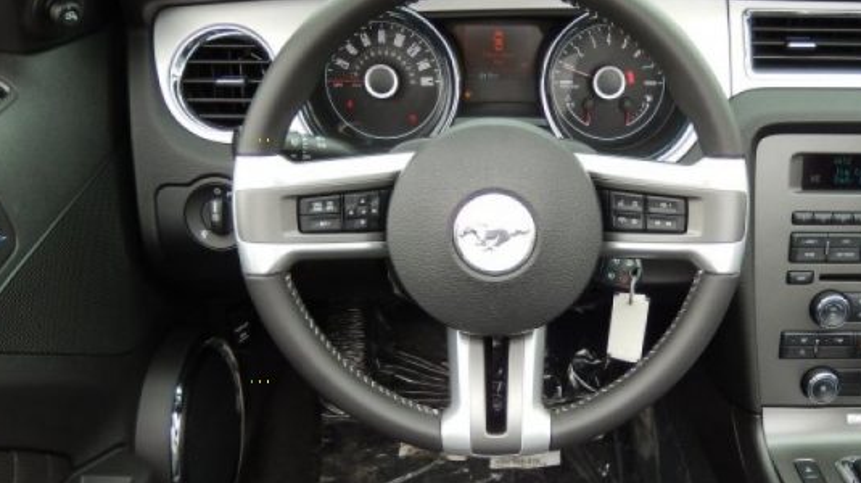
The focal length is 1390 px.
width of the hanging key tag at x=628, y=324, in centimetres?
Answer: 3.0 cm
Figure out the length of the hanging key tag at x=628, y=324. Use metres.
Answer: 0.077 m
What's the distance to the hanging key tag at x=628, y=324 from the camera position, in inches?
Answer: 45.2 in
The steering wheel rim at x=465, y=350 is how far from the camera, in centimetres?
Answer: 108.4 cm
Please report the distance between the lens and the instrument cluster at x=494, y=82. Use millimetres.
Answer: 1273 mm
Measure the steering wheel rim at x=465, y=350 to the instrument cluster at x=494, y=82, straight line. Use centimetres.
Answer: 30.5 cm
